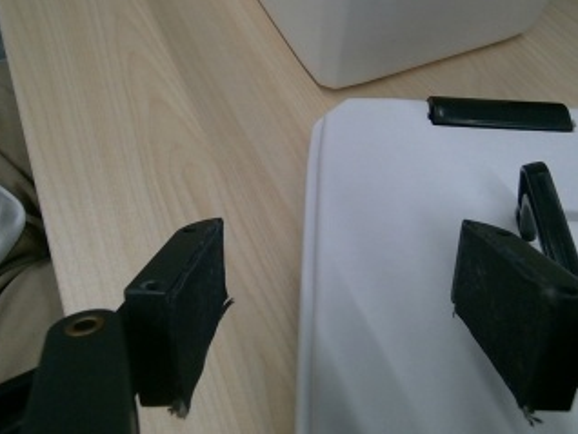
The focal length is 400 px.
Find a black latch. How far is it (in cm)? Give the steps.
Position in the image: (498, 113)
Edge pixels: (429, 110), (569, 118)
Size in the image = √((569 - 429)² + (118 - 110)²) = 140 px
Physical size ≈ 6.7 cm
Distance from the camera = focal length · physical size / size in the image = 400 · 6.7 / 140 = 19.1 cm
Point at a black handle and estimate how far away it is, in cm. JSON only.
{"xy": [544, 217], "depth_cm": 11.9}
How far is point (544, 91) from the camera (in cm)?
23.8
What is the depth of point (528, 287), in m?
0.073
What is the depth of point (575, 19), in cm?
27.3
